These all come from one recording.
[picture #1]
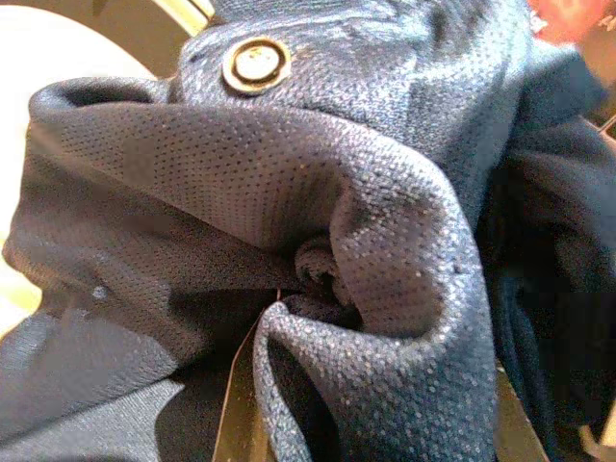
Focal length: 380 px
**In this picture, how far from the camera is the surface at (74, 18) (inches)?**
10.2

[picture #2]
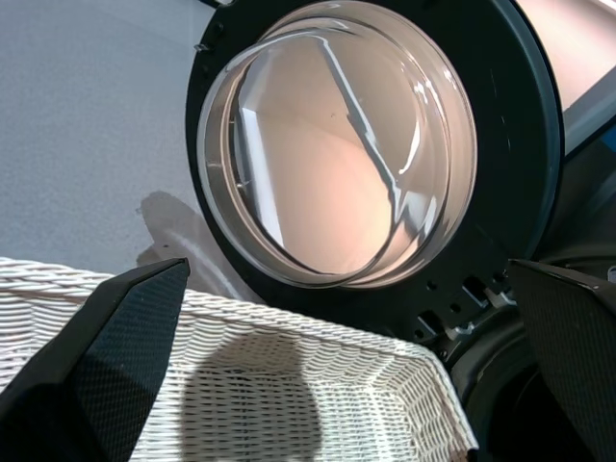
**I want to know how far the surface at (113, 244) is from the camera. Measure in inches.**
26.0

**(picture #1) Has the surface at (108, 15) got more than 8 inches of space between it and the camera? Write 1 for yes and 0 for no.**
1

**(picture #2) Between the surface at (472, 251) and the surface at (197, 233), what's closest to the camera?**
surface at (472, 251)

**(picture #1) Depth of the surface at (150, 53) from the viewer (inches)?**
10.7

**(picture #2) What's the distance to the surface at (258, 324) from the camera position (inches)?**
10.0

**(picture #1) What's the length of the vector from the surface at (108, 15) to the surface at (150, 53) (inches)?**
1.4

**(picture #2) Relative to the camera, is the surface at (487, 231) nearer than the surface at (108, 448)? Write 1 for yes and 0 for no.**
0

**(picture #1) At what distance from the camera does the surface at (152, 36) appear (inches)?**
10.5

